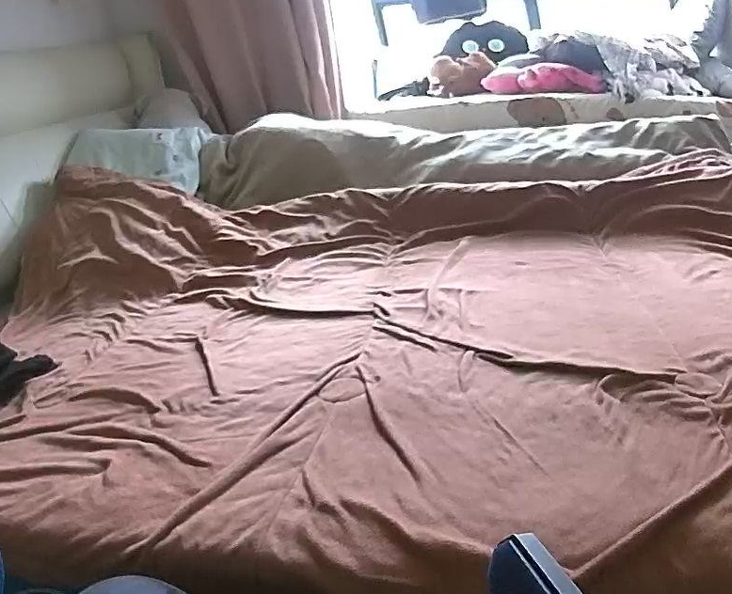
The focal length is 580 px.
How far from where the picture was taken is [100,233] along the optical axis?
1.19 m

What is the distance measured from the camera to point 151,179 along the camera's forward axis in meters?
1.43

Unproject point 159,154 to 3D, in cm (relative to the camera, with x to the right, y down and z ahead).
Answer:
(-53.2, -39.1, 148.7)

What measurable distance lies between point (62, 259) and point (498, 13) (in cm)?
206.3

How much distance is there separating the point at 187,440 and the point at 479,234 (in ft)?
2.57

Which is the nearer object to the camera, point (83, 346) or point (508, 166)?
point (83, 346)

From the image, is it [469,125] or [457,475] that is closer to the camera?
[457,475]

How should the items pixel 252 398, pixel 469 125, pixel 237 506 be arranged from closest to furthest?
pixel 237 506
pixel 252 398
pixel 469 125

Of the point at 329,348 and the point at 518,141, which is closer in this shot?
the point at 329,348

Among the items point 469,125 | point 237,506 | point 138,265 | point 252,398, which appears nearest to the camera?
point 237,506

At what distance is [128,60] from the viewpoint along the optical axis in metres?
1.87

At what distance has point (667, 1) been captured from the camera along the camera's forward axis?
6.860ft

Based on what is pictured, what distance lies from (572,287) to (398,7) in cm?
203.3

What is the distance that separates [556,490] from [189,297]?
0.74 meters

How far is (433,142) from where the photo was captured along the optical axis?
5.063 feet

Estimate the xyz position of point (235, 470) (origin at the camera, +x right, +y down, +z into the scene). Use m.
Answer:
(-0.117, 0.158, 0.518)

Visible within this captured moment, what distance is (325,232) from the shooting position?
4.089 feet

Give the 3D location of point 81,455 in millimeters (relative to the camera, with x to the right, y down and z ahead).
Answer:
(-289, 160, 544)

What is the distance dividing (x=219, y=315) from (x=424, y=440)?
49.1 cm

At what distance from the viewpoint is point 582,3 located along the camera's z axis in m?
2.21

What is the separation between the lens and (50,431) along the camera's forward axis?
0.60m

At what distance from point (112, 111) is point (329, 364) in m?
1.47

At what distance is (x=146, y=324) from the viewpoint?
0.93m
